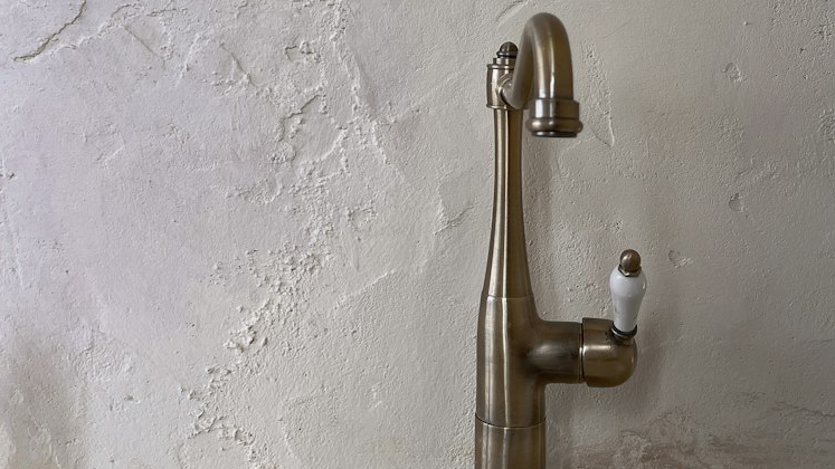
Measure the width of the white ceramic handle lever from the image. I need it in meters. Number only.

0.020

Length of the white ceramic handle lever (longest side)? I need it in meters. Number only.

0.052

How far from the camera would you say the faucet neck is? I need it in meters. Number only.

0.925

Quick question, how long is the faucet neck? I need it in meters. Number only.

0.139

